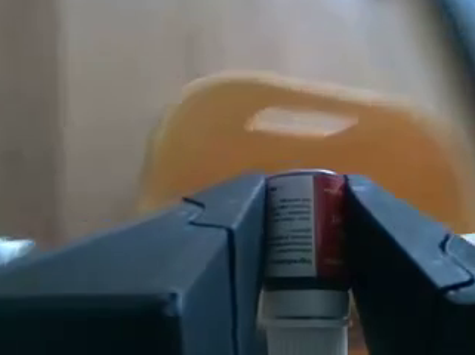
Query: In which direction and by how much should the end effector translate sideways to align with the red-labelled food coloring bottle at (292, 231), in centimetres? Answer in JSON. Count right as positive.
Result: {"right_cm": -0.5}
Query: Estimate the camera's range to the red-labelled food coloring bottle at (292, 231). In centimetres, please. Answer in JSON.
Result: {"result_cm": 9.1}
